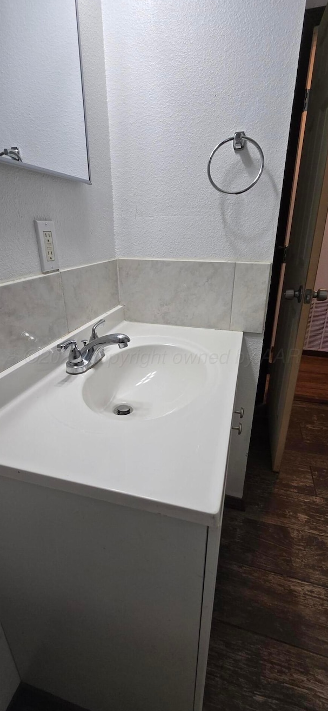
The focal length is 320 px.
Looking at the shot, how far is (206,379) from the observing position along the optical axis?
79cm

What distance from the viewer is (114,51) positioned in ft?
3.26

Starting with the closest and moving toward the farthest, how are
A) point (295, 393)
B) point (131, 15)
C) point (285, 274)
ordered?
point (131, 15), point (285, 274), point (295, 393)

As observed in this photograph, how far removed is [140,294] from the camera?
120cm

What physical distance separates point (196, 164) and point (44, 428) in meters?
0.90

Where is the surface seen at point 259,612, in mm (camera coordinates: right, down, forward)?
(305, 822, 1022)

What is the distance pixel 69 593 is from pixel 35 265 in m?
0.70

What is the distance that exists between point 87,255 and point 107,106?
503mm

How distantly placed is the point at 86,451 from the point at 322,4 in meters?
2.00

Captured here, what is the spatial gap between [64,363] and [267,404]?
152 cm

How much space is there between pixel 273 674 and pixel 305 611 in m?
0.22

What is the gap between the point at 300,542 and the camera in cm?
124

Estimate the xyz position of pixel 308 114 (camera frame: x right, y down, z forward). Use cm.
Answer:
(67, -112, 151)

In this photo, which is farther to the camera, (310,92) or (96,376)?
(310,92)

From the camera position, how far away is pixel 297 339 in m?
1.31

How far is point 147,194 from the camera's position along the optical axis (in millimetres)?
1090

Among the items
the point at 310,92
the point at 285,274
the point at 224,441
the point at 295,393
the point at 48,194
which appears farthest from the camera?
the point at 295,393

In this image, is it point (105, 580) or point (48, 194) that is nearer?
point (105, 580)

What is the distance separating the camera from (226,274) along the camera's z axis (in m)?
1.08

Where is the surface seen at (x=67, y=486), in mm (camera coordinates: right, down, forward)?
(-142, 194, 473)

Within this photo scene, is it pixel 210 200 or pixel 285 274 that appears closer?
pixel 210 200

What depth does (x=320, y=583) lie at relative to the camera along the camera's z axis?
1.10 m

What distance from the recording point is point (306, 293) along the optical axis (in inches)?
47.6
